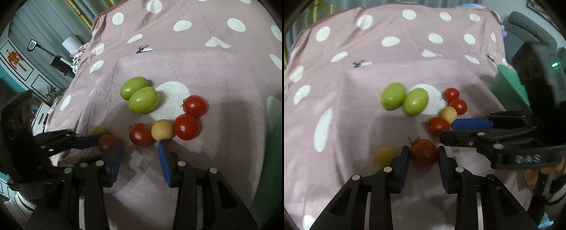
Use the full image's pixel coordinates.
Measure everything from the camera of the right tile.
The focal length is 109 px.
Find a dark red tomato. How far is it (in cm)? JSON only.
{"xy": [424, 153], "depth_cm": 10.5}
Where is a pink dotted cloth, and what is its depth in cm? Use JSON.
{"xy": [425, 58], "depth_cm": 22.7}
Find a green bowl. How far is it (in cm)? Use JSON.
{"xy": [509, 85], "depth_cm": 14.9}
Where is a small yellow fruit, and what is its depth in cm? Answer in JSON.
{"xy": [385, 156], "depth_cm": 11.6}
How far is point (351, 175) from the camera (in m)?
0.088
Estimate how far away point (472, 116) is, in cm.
18.1
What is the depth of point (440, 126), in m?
0.141
